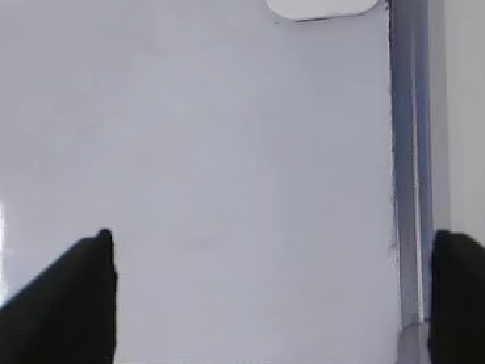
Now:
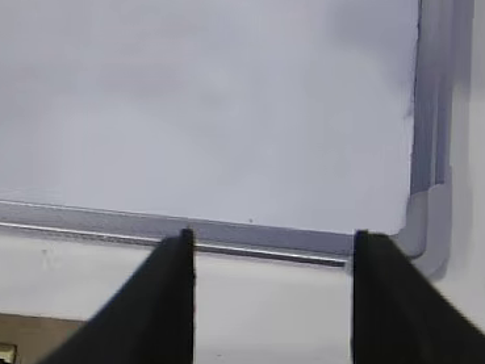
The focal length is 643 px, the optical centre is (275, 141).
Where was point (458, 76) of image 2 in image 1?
[438, 195]
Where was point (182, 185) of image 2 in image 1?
[175, 331]
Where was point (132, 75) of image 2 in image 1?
[107, 219]
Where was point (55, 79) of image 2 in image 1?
[29, 228]
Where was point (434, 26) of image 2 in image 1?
[410, 148]
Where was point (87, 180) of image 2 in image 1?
hidden
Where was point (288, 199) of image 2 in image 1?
[281, 338]
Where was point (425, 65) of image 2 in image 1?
[404, 192]
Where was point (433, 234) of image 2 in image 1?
out of view
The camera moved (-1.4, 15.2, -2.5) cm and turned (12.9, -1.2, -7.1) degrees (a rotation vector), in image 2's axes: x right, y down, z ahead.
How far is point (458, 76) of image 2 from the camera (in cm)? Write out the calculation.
In image 1: (438, 195)
Lens distortion: small
Corrected for the turn = (438, 195) rotated by (-12.9, 1.2, 7.1) degrees = (443, 369)
Parallax in y = 369 - 76 = 293 px
Pixels from centre = 369 - 141 = 228 px
Depth = (focal length * move down - pixels from centre * move ahead) / parallax = (643 * 15.2 - 228 * (-2.5)) / 293 = (9773.6 - (-570)) / 293 = 10343.6 / 293 = 35.3 cm
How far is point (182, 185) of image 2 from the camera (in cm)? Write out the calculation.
In image 1: (175, 331)
Lens distortion: small
Corrected for the turn = (175, 331) rotated by (-12.9, 1.2, 7.1) degrees = (145, 486)
Parallax in y = 486 - 185 = 301 px
Pixels from centre = 486 - 141 = 345 px
Depth = (focal length * move down - pixels from centre * move ahead) / parallax = (643 * 15.2 - 345 * (-2.5)) / 301 = (9773.6 - (-862.5)) / 301 = 10636.1 / 301 = 35.3 cm
